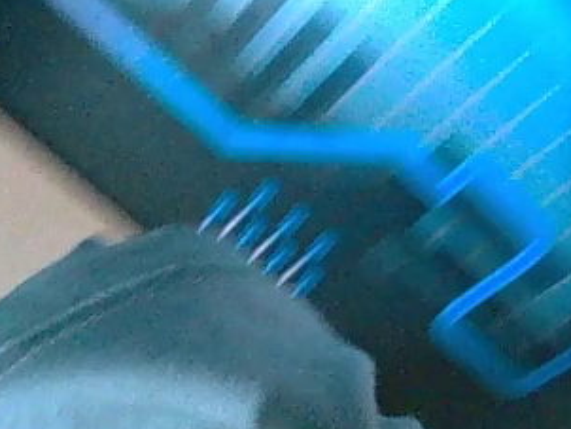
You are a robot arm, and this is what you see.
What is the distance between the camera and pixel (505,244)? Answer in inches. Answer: roughly 25.7in
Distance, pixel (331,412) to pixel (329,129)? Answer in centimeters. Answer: roughly 56.3cm
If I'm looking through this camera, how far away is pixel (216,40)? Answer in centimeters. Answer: roughly 62.7cm
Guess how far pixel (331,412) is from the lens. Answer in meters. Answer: roughly 0.087m
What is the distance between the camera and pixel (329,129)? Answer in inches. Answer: roughly 25.2in
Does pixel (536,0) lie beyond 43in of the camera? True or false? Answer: false
